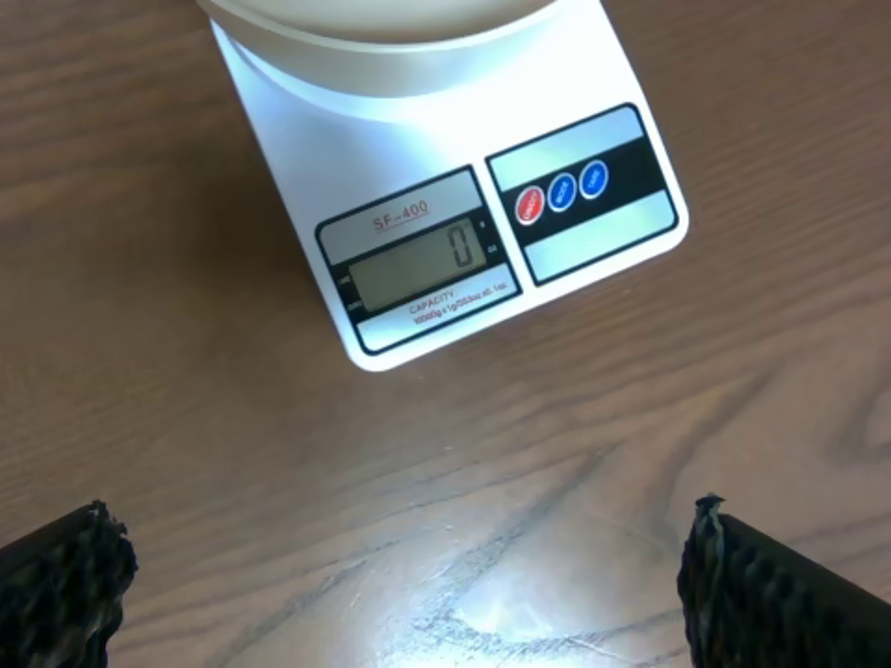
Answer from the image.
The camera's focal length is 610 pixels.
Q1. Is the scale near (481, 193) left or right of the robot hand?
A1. Right, that's it.

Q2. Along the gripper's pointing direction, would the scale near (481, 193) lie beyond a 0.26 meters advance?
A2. No.

